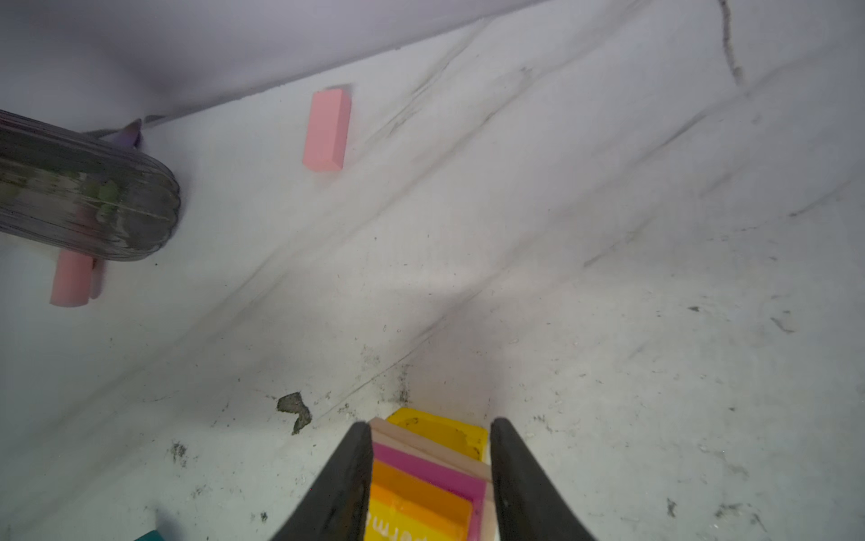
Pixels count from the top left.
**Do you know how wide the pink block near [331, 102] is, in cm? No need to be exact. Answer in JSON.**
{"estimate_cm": 3}

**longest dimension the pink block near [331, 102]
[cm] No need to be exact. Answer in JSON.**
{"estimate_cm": 6}

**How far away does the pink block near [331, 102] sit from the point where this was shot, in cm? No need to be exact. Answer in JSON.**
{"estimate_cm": 25}

